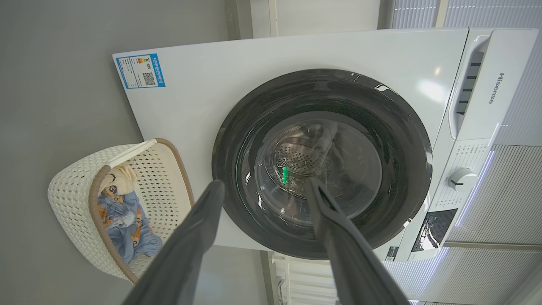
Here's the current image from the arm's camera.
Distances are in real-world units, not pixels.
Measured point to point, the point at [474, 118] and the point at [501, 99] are 2 in apart.
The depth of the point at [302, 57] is 14 in.
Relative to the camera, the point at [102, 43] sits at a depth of 17 in.
